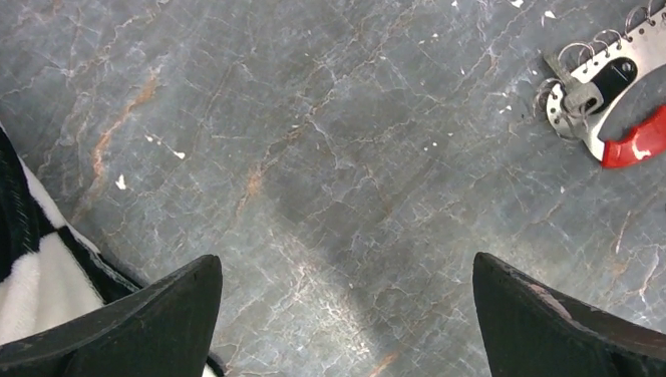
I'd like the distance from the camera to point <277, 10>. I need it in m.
0.311 meters
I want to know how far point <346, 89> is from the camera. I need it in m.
0.314 meters
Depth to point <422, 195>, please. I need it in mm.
319 millimeters
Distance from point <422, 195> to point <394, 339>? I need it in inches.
4.4 inches
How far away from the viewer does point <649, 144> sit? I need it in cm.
31.0 centimeters
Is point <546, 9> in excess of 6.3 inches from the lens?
yes
